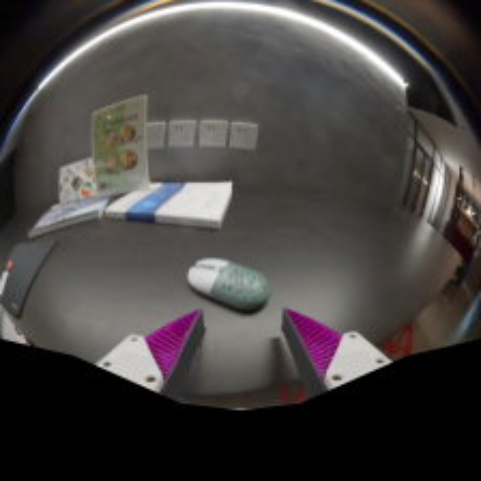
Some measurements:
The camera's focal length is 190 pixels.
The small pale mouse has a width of 52 mm.
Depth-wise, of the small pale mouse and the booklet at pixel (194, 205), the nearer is the small pale mouse.
